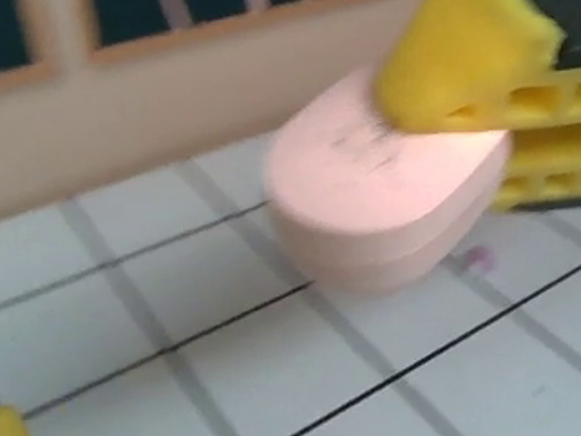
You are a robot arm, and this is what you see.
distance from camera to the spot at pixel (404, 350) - 447 mm
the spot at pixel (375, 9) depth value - 688 mm
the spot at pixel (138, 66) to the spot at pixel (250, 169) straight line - 124 mm
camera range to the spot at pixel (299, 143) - 144 mm
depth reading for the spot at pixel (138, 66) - 586 mm
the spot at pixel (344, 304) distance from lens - 481 mm
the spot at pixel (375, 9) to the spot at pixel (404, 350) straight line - 375 mm
